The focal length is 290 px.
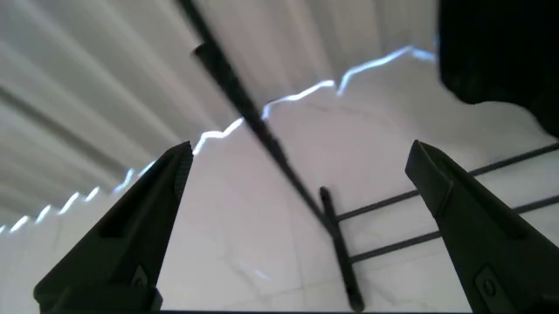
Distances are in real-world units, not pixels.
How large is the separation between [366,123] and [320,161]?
24.3cm

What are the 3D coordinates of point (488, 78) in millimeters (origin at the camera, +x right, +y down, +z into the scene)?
(411, -159, 544)

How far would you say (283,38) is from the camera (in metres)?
1.201

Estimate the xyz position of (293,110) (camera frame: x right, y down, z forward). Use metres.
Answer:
(0.075, -0.234, 1.349)

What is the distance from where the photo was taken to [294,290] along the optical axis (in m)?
0.883

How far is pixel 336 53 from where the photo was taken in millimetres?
1292

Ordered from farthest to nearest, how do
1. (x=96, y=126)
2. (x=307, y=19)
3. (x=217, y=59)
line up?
(x=96, y=126)
(x=307, y=19)
(x=217, y=59)

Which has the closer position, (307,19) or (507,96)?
(507,96)

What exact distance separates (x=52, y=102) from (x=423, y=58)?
1.586 m

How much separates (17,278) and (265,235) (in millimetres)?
1396

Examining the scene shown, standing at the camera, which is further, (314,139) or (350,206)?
(314,139)

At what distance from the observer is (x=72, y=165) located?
54.39 inches

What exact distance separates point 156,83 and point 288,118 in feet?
2.015

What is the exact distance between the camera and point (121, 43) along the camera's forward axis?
109.3cm

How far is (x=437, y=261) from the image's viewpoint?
2.548ft

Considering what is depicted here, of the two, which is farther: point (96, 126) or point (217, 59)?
point (96, 126)

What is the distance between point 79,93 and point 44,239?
0.926 meters

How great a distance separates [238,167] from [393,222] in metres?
0.691

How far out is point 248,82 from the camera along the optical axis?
52.44 inches

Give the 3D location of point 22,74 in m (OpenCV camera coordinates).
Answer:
(-0.978, -0.328, 1.073)

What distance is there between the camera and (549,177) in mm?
777

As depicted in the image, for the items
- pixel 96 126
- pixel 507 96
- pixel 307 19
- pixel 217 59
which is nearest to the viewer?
pixel 217 59

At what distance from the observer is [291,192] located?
109.4cm
